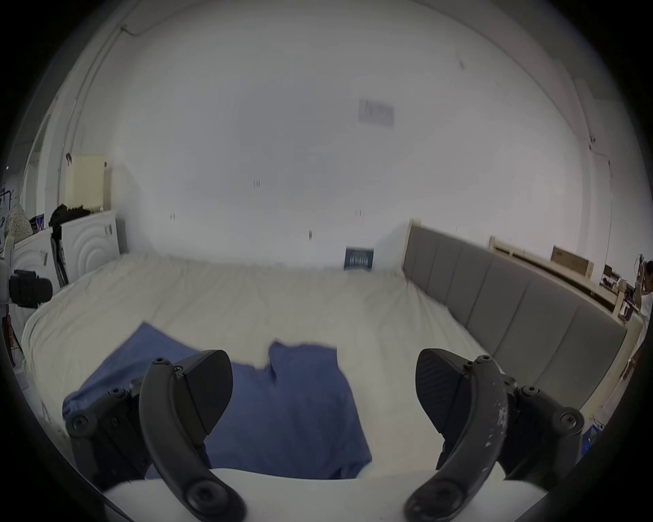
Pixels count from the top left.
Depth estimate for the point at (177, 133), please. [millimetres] 850 mm, roughly.
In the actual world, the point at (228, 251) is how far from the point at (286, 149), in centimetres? Straight line: 72.2 cm.
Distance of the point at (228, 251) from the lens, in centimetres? The depth is 113.0 cm.
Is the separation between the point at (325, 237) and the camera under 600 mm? No
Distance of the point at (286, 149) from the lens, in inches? I'd say 38.5 in.
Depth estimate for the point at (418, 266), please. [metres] The depth is 0.912 m.
